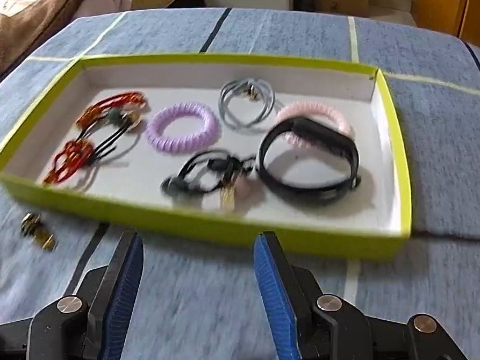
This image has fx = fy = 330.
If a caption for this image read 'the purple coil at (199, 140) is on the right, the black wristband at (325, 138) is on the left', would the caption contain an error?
Yes.
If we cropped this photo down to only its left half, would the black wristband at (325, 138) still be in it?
No.
